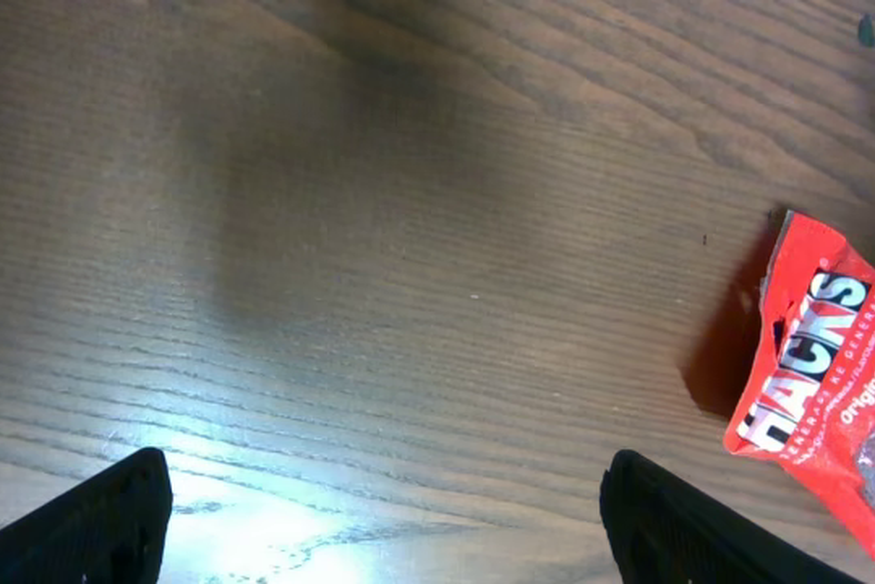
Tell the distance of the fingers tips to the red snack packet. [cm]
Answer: 22.5
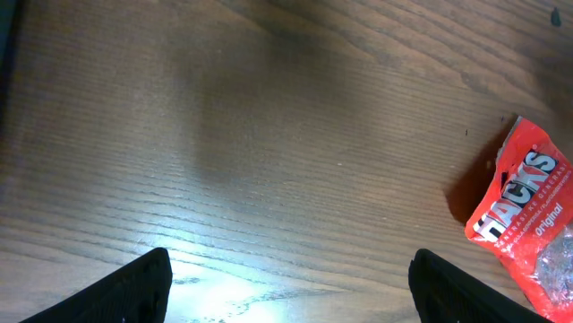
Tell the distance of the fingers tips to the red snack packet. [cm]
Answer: 21.8
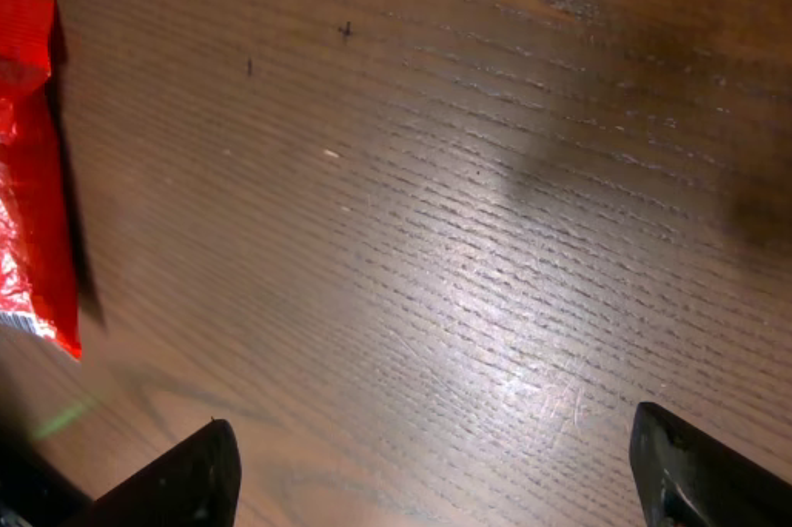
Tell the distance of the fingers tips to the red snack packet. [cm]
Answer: 22.2
